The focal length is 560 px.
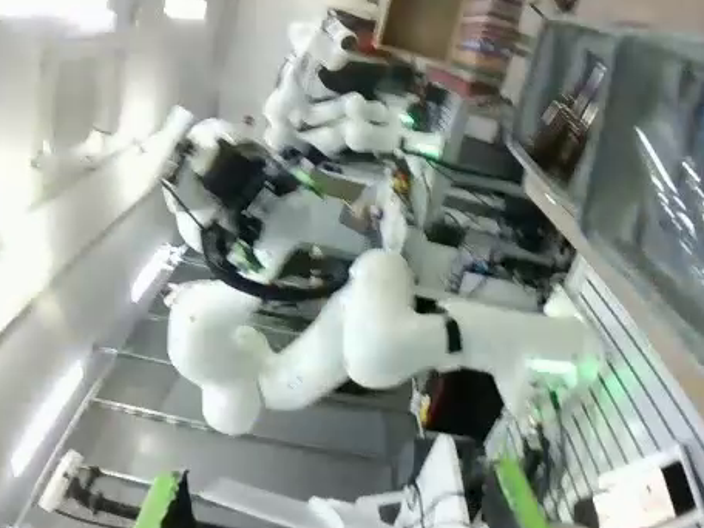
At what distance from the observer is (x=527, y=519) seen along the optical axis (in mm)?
108

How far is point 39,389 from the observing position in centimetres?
298.2

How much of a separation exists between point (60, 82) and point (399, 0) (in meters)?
1.714

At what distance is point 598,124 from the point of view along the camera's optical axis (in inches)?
19.80

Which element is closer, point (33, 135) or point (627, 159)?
point (627, 159)

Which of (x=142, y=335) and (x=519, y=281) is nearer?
(x=519, y=281)

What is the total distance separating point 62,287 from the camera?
317.7 centimetres

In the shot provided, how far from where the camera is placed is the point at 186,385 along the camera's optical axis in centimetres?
380.4

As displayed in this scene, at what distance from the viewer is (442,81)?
2.314 m

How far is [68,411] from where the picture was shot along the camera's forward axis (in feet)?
10.688

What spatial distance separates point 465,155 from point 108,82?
213.4cm

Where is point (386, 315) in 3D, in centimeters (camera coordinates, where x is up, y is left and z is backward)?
(-7.8, -5.3, -83.5)

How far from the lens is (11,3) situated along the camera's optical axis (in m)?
1.854

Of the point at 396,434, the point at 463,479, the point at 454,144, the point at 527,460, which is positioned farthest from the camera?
the point at 396,434

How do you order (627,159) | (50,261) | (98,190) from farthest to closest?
(98,190), (50,261), (627,159)

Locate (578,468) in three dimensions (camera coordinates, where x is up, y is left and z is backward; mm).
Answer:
(-312, -358, -776)

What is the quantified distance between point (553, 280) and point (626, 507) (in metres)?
1.829

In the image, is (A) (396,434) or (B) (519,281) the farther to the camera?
(A) (396,434)

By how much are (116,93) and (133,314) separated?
6.294 feet

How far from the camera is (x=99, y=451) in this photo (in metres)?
3.099

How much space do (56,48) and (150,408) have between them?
239.1 centimetres

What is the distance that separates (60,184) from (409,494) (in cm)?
262.3

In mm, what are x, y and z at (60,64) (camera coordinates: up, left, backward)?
(1045, 1450, -2420)
